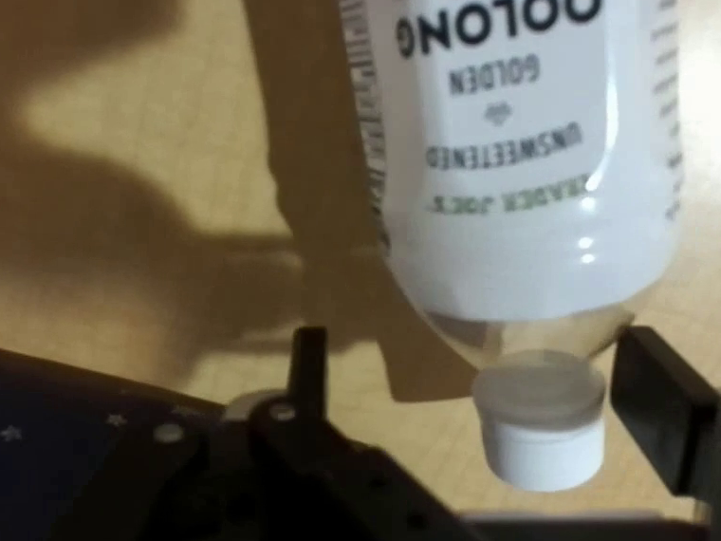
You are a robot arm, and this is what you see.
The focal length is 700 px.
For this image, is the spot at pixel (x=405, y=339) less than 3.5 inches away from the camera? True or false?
false
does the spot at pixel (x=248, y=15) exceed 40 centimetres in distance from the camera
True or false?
false
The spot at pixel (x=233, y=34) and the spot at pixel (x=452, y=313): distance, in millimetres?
95 millimetres
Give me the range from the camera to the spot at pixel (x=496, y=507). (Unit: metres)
0.228 metres
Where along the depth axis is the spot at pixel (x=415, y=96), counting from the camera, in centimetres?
13.3 centimetres
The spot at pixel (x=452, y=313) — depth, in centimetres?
14.7 centimetres
